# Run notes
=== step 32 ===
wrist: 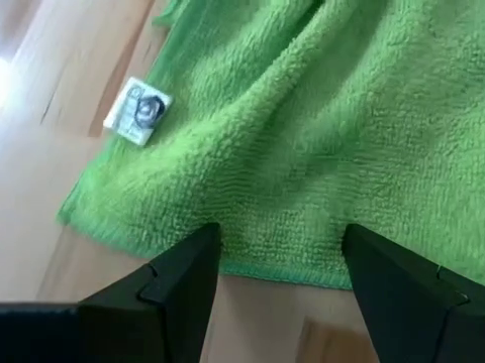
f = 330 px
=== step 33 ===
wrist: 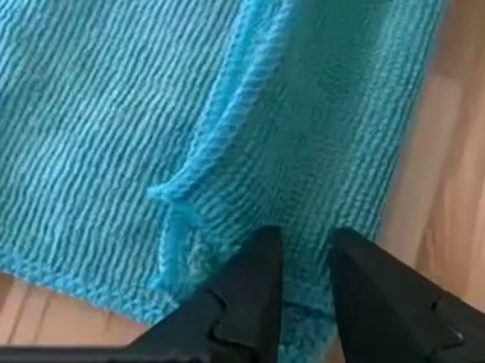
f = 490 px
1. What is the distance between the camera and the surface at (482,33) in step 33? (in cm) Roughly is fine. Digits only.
11
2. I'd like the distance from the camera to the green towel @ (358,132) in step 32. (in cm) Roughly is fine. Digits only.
12
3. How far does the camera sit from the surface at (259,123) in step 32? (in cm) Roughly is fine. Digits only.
12
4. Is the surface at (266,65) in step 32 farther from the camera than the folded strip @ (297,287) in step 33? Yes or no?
Yes
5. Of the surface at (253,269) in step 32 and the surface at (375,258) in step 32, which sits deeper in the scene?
surface at (253,269) in step 32
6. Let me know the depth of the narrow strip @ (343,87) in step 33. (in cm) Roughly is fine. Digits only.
11
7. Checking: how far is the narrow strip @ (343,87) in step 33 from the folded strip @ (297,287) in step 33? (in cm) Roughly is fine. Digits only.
4
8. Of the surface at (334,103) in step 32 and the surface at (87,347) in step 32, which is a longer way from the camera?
surface at (334,103) in step 32
